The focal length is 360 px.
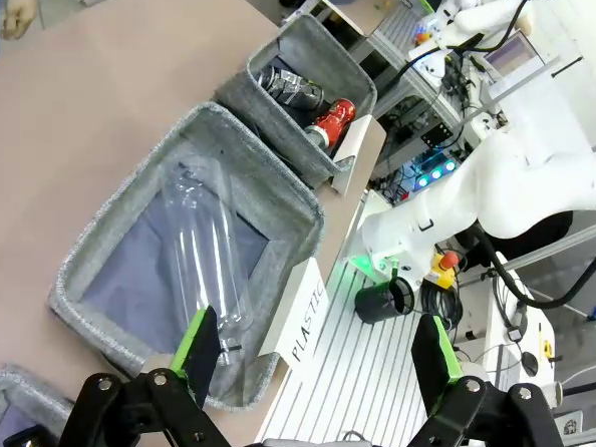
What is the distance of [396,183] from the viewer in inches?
46.39

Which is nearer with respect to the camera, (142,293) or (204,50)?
(142,293)

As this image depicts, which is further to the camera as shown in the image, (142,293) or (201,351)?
(142,293)

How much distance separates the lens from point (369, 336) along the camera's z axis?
0.675 metres

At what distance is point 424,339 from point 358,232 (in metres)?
0.594

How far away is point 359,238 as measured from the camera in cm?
71.9

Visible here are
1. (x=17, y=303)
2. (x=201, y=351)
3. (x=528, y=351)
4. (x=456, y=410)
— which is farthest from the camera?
(x=528, y=351)

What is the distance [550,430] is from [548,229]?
1.773m

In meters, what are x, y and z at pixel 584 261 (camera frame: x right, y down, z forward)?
(1.584, 0.192, 1.563)

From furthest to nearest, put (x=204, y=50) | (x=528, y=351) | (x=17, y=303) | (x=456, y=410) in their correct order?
1. (x=528, y=351)
2. (x=204, y=50)
3. (x=17, y=303)
4. (x=456, y=410)

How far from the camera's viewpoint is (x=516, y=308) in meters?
0.827

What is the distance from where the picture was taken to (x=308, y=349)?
387 mm

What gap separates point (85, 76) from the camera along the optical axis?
413mm

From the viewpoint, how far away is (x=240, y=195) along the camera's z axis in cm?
43.7

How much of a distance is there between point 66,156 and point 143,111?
4.97 inches

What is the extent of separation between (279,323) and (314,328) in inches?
2.39

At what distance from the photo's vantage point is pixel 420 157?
1.164 meters

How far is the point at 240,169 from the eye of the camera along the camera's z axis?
1.367ft

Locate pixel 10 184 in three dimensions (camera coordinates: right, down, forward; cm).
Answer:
(-32.5, -4.7, 32.1)

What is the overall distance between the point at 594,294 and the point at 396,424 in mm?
1772

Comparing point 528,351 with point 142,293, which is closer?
point 142,293

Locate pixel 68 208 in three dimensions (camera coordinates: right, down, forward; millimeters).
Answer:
(-259, -18, 356)

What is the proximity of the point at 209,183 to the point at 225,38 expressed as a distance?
338 mm
